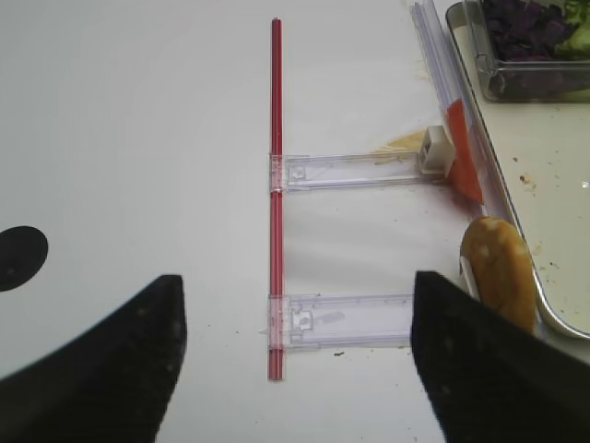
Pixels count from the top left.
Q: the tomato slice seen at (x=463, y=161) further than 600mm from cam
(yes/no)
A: no
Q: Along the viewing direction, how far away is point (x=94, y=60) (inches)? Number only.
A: 20.2
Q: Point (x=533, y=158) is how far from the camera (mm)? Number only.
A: 398
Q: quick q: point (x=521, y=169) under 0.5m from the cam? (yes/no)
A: yes
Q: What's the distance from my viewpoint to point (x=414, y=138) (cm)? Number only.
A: 42.1
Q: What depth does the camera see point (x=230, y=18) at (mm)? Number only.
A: 540
